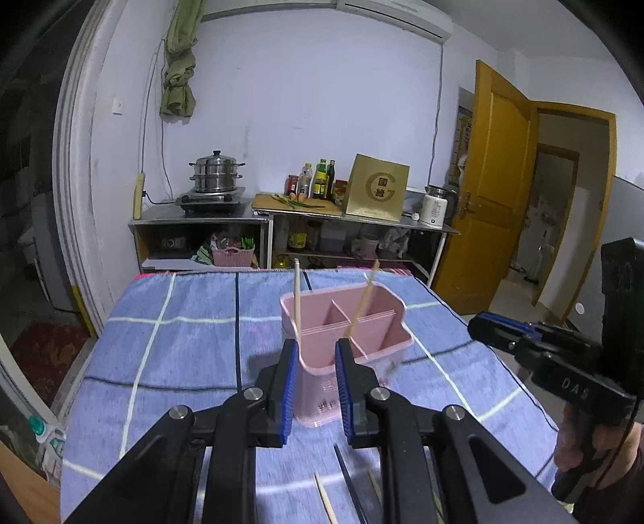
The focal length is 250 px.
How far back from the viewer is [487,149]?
3.769 feet

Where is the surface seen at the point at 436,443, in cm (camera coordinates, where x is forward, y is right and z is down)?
(6.1, 3.8, 5.3)

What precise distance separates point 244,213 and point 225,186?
20.0 cm

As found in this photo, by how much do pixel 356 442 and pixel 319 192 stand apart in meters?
1.555

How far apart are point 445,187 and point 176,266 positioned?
75.55 inches

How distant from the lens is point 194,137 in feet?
3.989

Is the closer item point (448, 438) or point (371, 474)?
point (448, 438)

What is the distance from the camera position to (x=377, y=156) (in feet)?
4.841

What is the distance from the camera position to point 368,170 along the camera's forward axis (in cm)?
109.8

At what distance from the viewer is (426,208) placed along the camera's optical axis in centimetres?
127.2

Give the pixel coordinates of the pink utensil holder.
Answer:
(354, 342)

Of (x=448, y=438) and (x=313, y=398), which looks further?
(x=313, y=398)

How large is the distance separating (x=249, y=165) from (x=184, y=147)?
46.3cm

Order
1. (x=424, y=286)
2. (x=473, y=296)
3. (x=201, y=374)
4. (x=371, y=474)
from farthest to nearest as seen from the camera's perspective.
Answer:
(x=473, y=296) > (x=424, y=286) > (x=201, y=374) > (x=371, y=474)

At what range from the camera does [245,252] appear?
118.5cm

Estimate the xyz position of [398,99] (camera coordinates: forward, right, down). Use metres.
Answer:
(1.277, 0.538, -1.237)

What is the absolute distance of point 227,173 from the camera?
1.134 m

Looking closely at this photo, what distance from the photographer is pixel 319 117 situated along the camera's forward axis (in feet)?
4.274
